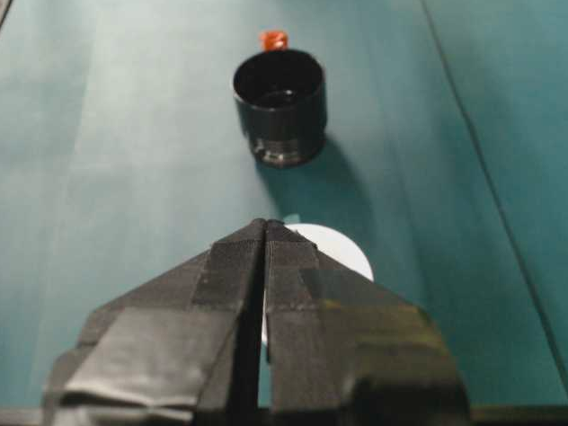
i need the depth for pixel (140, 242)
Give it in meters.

0.428 meters

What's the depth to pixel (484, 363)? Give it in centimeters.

34.0 centimeters

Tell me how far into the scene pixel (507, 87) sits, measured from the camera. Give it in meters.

0.485 meters

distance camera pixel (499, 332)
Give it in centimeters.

35.1 centimeters

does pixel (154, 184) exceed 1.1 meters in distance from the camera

no

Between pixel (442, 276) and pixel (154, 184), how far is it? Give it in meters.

0.238 meters

